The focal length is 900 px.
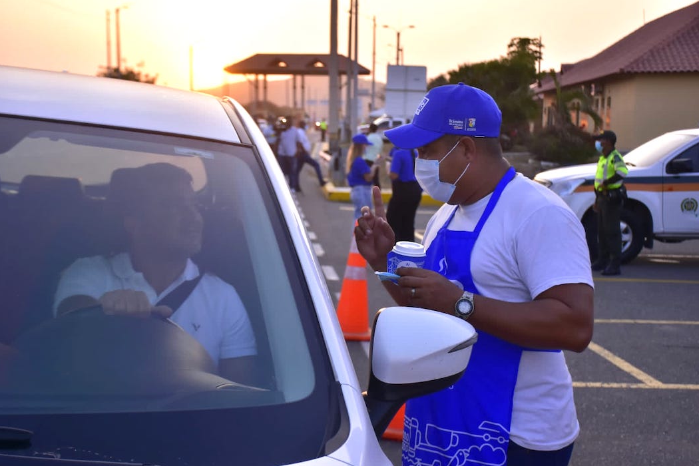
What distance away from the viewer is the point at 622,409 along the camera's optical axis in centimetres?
588

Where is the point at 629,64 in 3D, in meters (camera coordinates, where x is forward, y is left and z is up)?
(35.88, -11.13, 6.68)

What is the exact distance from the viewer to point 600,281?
11.0 metres

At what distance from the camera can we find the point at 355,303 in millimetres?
7371

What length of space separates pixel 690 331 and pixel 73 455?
7.64 metres

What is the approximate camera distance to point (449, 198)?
262 centimetres

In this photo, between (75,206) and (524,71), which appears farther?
(524,71)

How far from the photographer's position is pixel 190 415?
1799mm

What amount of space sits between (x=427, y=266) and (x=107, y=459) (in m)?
1.26

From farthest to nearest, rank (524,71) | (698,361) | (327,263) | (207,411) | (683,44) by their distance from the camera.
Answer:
(524,71) > (683,44) > (327,263) > (698,361) > (207,411)

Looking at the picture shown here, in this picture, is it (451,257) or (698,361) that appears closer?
(451,257)

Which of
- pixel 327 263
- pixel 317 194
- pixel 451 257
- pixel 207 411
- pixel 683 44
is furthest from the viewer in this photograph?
pixel 683 44

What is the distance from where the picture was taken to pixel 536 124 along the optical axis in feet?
128

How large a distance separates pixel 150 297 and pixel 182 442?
576 millimetres

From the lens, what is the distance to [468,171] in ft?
8.35

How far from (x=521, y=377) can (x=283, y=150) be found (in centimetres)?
1976

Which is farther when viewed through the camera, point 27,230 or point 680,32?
point 680,32

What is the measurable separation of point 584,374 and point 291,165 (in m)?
16.0

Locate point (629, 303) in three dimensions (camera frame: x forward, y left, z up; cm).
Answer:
(963, -299, -76)

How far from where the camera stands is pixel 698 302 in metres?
9.82

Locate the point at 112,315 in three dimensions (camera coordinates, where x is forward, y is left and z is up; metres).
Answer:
(2.11, 0.55, -0.19)

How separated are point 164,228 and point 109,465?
31.4 inches

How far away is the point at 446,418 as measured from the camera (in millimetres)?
2489
